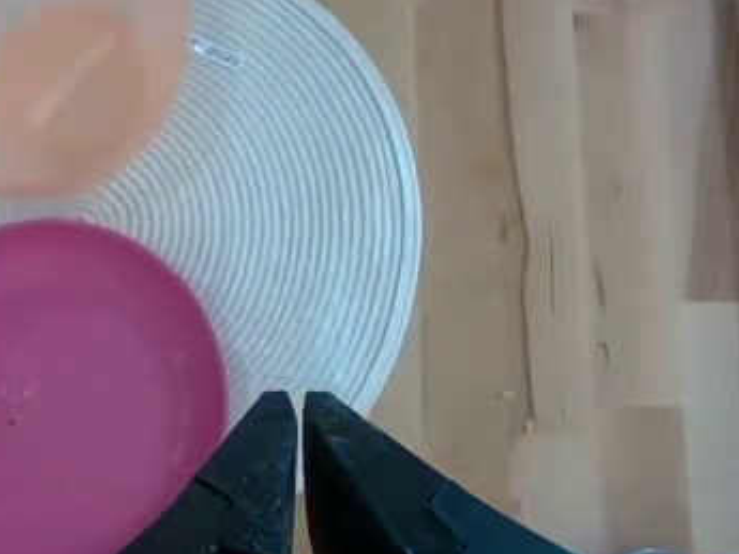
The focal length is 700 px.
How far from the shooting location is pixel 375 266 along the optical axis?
1.273 feet

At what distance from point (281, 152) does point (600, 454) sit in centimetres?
23.0

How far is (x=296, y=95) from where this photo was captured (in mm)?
404

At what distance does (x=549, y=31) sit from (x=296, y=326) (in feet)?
0.719

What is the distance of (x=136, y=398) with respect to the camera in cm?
35.4

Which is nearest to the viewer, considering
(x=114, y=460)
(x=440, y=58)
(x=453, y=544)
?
(x=453, y=544)

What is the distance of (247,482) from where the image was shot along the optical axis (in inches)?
2.89

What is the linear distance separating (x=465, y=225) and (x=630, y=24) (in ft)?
0.487

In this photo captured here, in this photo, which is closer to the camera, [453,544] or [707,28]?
[453,544]

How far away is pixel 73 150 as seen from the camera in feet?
1.249

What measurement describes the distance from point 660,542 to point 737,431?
0.225 feet

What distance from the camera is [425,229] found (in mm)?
396

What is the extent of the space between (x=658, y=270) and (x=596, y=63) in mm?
120

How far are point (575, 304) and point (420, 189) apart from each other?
10.1 centimetres

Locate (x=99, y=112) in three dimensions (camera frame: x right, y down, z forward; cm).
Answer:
(-15.4, -9.5, 38.7)

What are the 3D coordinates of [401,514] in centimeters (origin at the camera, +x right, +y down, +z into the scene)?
(0.3, 2.3, 7.0)

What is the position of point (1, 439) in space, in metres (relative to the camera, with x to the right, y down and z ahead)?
(-0.194, 0.086, 0.341)

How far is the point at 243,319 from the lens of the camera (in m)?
0.375

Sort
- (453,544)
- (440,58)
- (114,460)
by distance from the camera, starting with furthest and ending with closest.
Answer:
(440,58)
(114,460)
(453,544)

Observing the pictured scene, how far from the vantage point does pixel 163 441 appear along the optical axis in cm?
34.9

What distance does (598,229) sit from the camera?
1.328ft
